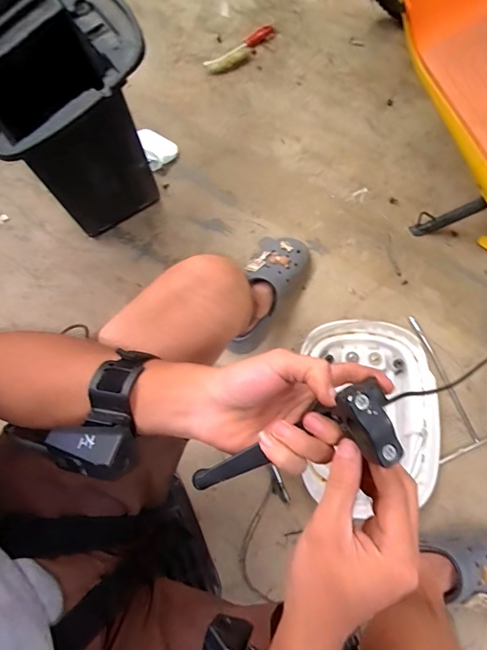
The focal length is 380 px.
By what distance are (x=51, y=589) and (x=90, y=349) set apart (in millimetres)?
218

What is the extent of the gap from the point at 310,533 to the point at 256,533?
0.503 m

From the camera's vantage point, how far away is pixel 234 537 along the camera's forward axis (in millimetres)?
695

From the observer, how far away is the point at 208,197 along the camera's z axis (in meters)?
0.882

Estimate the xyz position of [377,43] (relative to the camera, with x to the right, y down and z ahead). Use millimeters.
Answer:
(368, -762, 979)

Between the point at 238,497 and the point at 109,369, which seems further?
the point at 238,497

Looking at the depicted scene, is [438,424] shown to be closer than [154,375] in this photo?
No

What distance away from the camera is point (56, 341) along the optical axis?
0.347 meters

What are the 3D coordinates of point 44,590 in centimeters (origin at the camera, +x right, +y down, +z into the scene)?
(-17.1, 23.3, 35.6)

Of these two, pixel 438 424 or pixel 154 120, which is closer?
pixel 438 424

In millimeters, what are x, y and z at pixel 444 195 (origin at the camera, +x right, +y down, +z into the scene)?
(487, -312, 857)

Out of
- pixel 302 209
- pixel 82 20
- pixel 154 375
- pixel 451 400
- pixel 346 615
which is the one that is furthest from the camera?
pixel 302 209

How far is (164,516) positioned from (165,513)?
0.011m

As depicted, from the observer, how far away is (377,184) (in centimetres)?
86.6

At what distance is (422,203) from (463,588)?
764mm

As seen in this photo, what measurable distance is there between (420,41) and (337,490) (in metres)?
0.845

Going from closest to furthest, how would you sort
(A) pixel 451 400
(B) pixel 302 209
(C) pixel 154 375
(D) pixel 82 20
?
(C) pixel 154 375
(D) pixel 82 20
(A) pixel 451 400
(B) pixel 302 209

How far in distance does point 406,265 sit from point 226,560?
0.690 metres

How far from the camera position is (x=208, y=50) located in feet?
3.247

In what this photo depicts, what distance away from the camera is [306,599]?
24.0cm

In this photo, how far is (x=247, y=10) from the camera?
98.7 cm

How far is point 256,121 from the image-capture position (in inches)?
36.09

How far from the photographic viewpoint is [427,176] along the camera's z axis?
2.837 ft
